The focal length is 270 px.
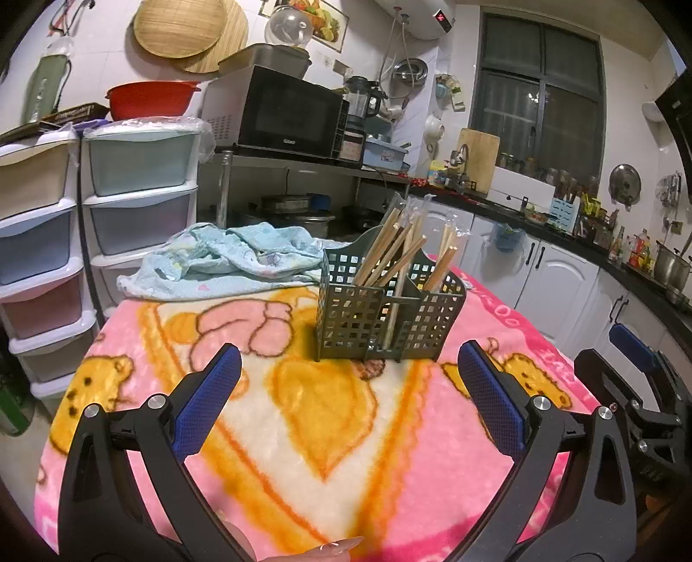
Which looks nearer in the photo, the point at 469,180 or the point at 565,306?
the point at 565,306

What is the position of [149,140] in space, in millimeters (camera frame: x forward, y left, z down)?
(435, 455, -313)

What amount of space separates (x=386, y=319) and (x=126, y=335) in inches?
13.69

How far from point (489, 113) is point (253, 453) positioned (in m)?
2.475

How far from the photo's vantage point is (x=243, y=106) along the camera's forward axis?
23.49 inches

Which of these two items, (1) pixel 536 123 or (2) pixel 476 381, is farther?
(1) pixel 536 123

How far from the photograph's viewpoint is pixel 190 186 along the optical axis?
61.2 centimetres

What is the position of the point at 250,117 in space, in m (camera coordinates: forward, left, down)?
(0.629, 0.272, -0.448)

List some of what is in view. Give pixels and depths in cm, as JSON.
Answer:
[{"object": "dark green lattice utensil caddy", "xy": [350, 316], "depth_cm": 30.0}, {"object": "crumpled light blue cloth", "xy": [225, 255], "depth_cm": 45.0}, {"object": "microwave", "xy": [286, 117], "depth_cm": 71.3}, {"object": "pink cartoon blanket", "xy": [303, 432], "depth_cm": 21.7}]

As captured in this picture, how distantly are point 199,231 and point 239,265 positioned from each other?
0.773 ft

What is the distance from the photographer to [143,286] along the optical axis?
1.136 ft

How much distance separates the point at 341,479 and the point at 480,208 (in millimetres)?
1469

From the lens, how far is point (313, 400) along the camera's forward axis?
0.842 feet

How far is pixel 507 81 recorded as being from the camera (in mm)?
1472

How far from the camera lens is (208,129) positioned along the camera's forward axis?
582 millimetres

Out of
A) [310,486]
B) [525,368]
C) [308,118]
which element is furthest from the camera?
[308,118]

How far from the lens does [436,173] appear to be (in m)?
1.845

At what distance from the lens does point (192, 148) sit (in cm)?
58.6
